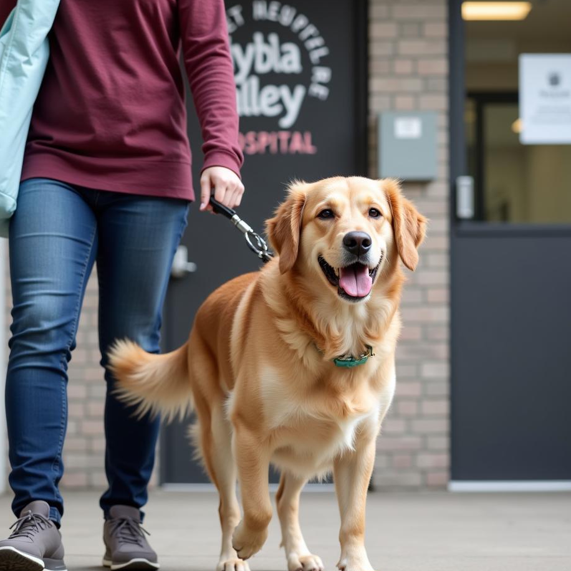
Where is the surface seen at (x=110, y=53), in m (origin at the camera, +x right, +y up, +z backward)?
(-0.50, 0.66, -2.78)

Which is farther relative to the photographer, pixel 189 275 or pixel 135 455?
pixel 189 275

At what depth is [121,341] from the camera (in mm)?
2862

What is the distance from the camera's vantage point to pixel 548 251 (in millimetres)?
5281

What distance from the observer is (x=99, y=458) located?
519 centimetres

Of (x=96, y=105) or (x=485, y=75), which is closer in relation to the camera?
(x=96, y=105)

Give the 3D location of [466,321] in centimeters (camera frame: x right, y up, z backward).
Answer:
(99, -20, -527)

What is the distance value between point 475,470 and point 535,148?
182cm

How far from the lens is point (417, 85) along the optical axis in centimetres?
523

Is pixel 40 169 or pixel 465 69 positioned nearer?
pixel 40 169

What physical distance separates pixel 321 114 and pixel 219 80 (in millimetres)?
2564

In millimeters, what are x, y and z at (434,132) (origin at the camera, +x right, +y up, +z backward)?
(800, 823, -5190)

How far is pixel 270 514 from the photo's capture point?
257cm

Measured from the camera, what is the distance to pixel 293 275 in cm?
268

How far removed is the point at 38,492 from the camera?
254 centimetres

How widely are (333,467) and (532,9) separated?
3624mm

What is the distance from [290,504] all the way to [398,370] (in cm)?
227

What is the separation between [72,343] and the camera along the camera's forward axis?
2.69 m

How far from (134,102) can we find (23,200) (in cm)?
42

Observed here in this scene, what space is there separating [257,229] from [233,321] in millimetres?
2462

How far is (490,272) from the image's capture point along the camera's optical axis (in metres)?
5.29
